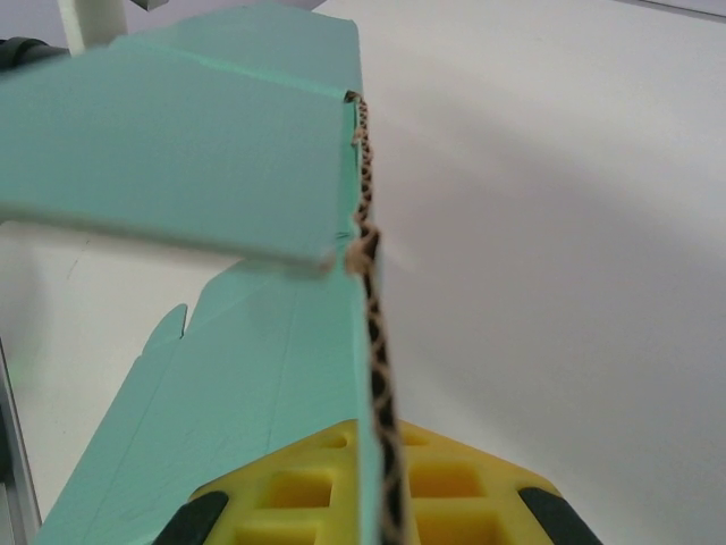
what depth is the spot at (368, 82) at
about 19.7 in

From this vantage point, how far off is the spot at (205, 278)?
about 15.3 in

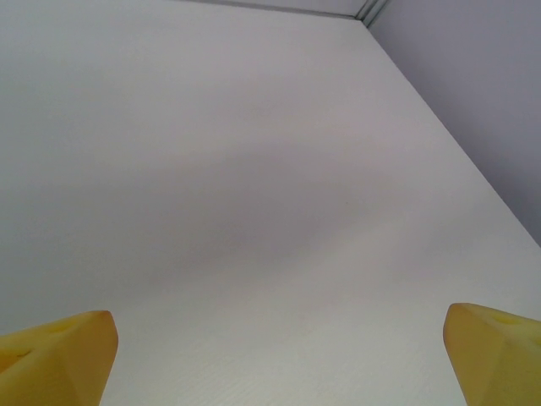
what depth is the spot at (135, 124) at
about 12.2 in

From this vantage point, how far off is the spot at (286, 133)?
about 16.3 in

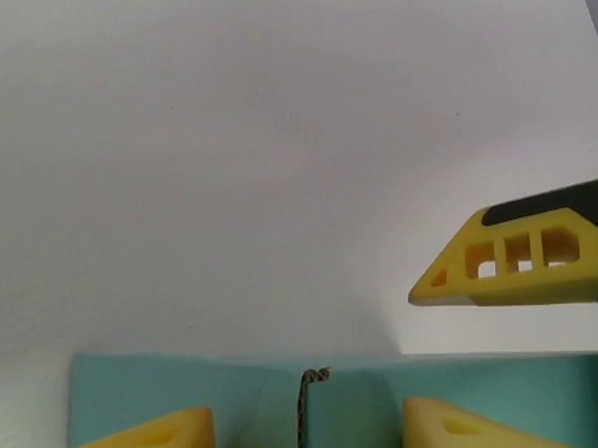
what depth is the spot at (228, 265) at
about 8.1 in

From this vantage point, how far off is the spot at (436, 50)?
about 14.0 in

